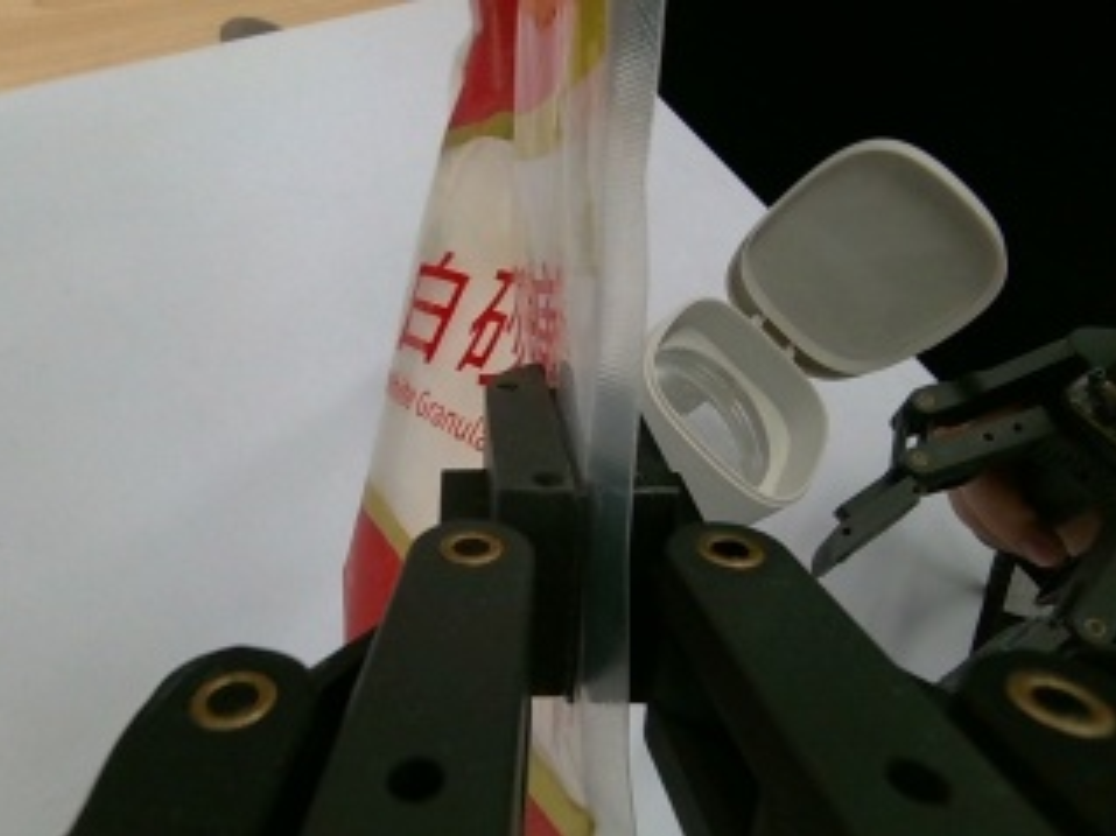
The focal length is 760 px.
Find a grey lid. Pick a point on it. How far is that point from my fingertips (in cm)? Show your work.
Where the fingertips would meet: at (543, 433), depth ≈ 11.2 cm
Grey lid: at (869, 260), depth ≈ 26.7 cm
Ahead = object depth - fingertip depth = 26.7 - 11.2 = 15.5 cm
Right of the fingertips ≈ 12.9 cm
Down from the fingertips ≈ -5.8 cm
Distance = sqrt(ahead^2 + right^2 + down^2) = sqrt(15.5^2 + 12.9^2 + (-5.8)^2) = 21.0 cm
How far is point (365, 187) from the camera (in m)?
0.375
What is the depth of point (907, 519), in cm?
44.9
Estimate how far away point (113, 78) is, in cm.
33.6
